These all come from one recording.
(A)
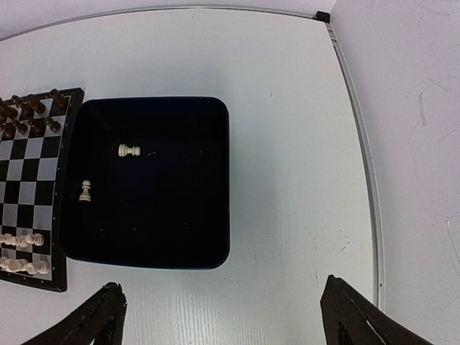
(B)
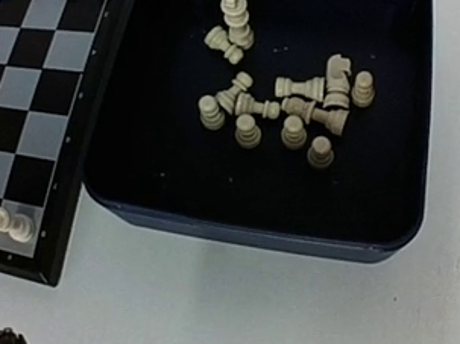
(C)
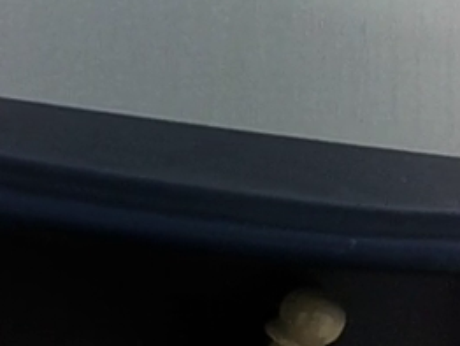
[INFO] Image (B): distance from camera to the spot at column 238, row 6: 0.307 meters.
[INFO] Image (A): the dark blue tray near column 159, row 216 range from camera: 0.284 meters.
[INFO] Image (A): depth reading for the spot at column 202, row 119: 0.300 meters.
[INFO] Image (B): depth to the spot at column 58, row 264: 0.315 meters.
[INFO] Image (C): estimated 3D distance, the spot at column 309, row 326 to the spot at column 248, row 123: 0.034 meters.
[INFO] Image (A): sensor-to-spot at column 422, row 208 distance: 0.240 meters.
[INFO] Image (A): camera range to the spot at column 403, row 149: 0.274 meters.
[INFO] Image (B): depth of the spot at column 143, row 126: 0.339 meters.
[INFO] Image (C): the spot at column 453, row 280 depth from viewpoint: 0.107 meters.
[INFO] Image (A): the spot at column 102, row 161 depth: 0.296 meters.
